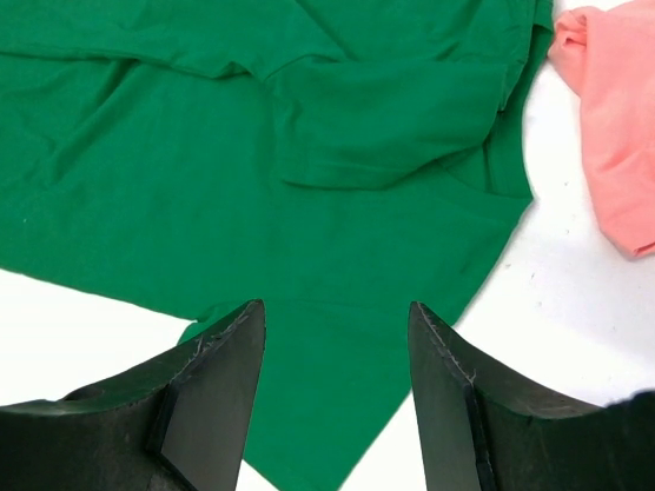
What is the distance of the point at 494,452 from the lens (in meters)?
0.057

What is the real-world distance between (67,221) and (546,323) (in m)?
0.406

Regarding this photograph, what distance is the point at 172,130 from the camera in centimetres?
40.2

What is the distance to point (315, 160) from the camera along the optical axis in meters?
0.369

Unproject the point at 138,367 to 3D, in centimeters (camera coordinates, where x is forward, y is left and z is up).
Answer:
(9.2, 3.7, -2.4)

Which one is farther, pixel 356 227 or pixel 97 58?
pixel 97 58

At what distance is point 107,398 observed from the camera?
7.2 cm

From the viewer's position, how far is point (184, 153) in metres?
0.398

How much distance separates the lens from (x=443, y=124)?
0.334 metres

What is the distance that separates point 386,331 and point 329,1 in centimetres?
27.5

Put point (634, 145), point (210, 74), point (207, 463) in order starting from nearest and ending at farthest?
point (207, 463) < point (634, 145) < point (210, 74)

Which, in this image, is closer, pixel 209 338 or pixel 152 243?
pixel 209 338

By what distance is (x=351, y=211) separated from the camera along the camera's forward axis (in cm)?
37.1

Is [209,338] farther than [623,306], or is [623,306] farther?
[623,306]

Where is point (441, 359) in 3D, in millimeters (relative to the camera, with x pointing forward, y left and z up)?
(93, -23, -23)

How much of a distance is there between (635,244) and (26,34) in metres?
0.537

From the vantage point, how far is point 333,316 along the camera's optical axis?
14.43 inches

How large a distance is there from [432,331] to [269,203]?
0.286m

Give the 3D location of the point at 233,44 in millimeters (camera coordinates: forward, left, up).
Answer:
(388, 77, 166)

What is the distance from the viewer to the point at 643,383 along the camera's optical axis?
0.325 m

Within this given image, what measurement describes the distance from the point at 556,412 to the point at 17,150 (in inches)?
19.23

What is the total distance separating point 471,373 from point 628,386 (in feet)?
1.051

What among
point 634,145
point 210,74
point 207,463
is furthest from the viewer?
point 210,74
